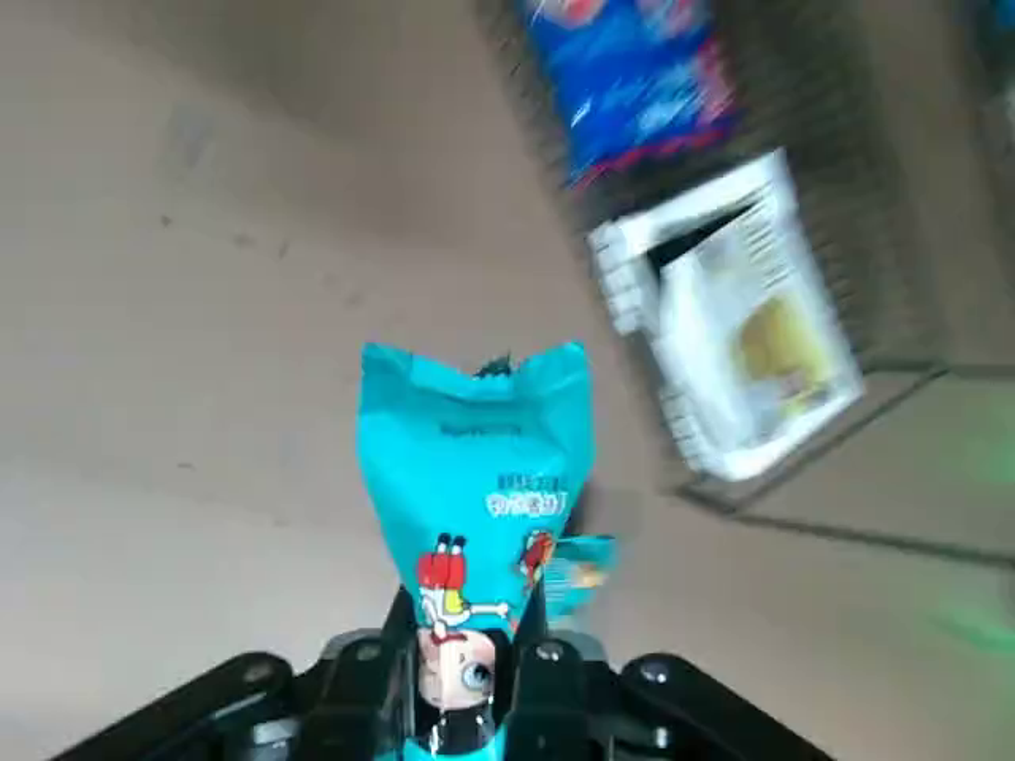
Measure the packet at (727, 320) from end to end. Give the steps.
Physical span ≈ 15.8 cm
Endpoints: (683, 194), (777, 462)
Span in the image = √((777 − 683)² + (462 − 194)²) = 284 px
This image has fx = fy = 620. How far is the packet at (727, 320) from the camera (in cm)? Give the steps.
Depth = focal length × physical span ÷ span in the image = 620 × 15.8 ÷ 284 = 34.5 cm
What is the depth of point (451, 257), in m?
0.341
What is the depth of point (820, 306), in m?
0.360
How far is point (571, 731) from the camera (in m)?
0.081
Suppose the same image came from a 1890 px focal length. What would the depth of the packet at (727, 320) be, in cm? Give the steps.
Depth = focal length × physical span ÷ span in the image = 1890 × 15.8 ÷ 284 = 105.1 cm
